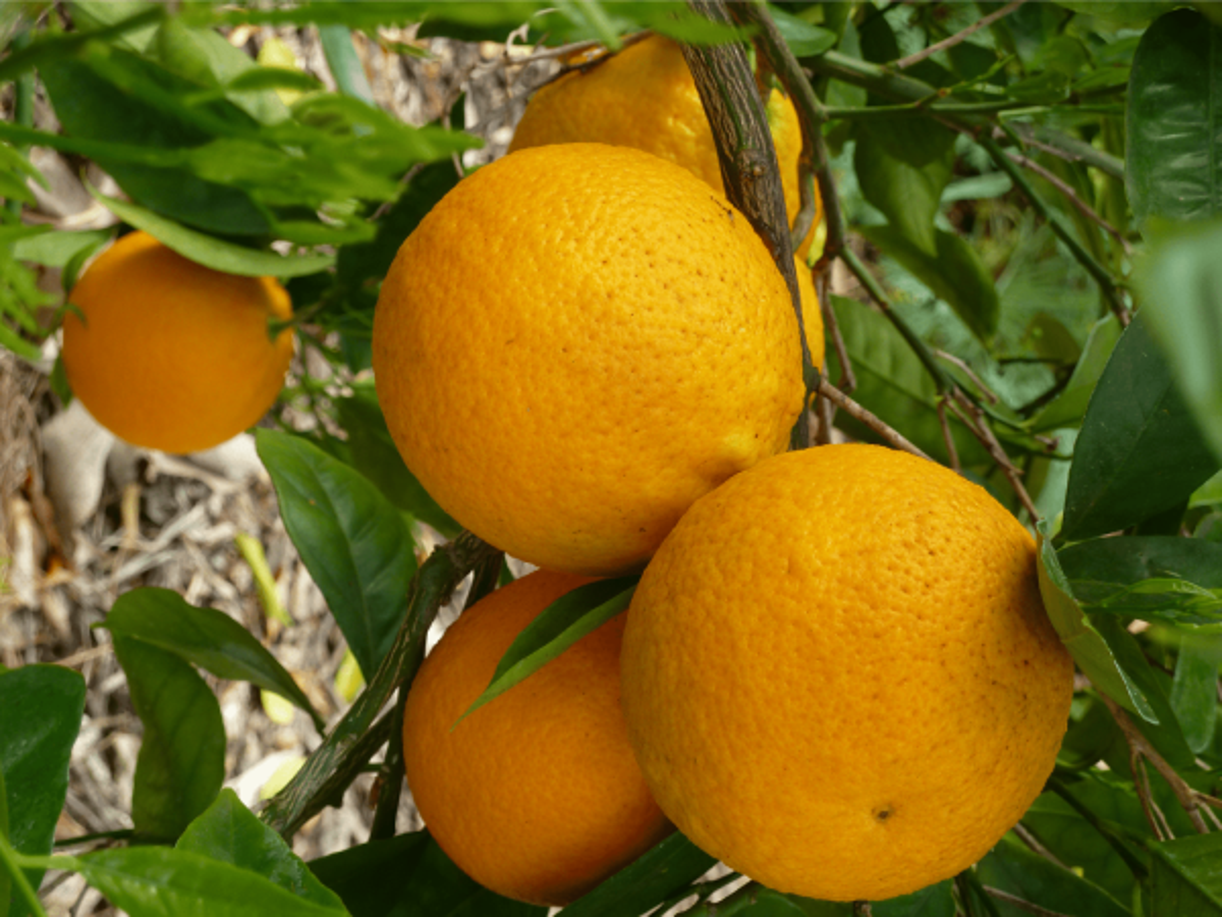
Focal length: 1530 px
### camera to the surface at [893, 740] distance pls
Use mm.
234

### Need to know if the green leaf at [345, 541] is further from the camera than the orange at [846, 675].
yes

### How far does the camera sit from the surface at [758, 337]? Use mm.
254

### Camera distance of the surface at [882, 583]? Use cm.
23.7

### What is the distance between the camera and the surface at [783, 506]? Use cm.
24.4

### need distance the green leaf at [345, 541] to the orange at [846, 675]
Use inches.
5.9

